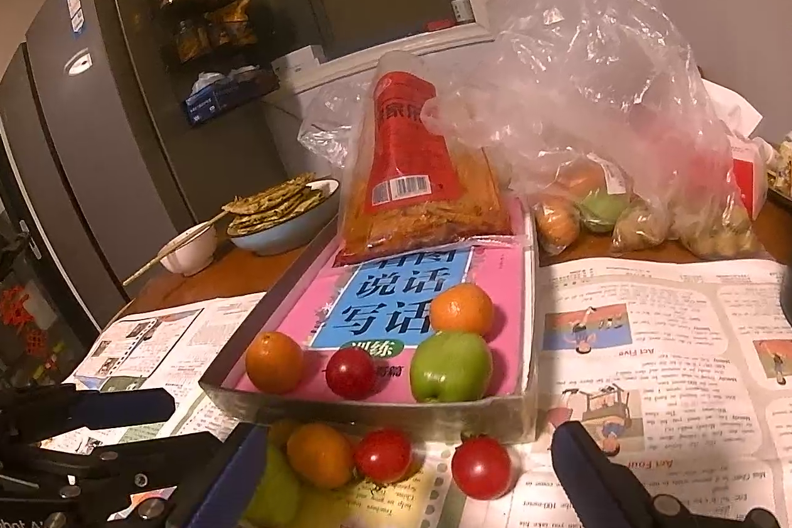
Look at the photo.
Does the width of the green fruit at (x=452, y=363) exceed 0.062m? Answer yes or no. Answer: No
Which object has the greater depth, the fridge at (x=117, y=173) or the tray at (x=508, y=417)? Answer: The fridge
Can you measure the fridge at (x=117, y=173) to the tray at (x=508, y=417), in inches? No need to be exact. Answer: Roughly 46in
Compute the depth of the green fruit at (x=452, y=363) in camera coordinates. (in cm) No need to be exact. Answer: Roughly 19cm
